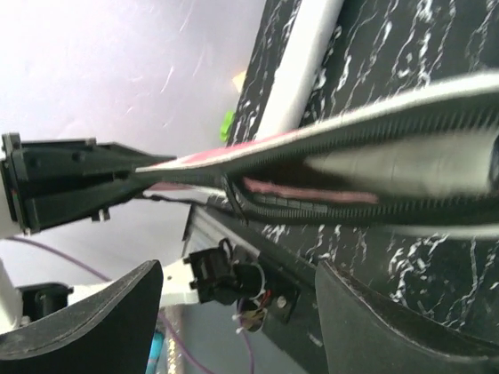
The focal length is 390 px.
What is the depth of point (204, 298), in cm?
62.1
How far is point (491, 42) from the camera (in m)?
0.428
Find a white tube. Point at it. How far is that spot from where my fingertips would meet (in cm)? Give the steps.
Where the fingertips would meet: pixel (238, 268), depth: about 14.9 cm
White tube: pixel (313, 26), depth: about 60.8 cm
Ahead = object depth - fingertip depth = 60.8 - 14.9 = 45.9 cm
Right of the fingertips: about 11.4 cm
Down from the fingertips: about -32.4 cm
Straight-line distance = sqrt(ahead^2 + right^2 + down^2) = sqrt(45.9^2 + 11.4^2 + (-32.4)^2) = 57.3 cm
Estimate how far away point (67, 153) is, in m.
0.302
